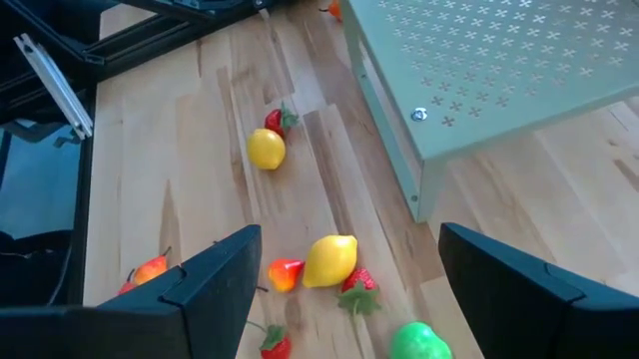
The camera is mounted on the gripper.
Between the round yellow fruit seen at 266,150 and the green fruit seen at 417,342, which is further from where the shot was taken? the round yellow fruit
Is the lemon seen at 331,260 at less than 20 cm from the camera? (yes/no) no
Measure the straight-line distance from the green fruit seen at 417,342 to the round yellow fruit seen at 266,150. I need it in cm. 23.8 cm
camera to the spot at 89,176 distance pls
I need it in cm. 45.5 cm
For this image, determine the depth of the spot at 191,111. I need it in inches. 17.9 in
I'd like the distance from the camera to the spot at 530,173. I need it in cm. 31.1 cm
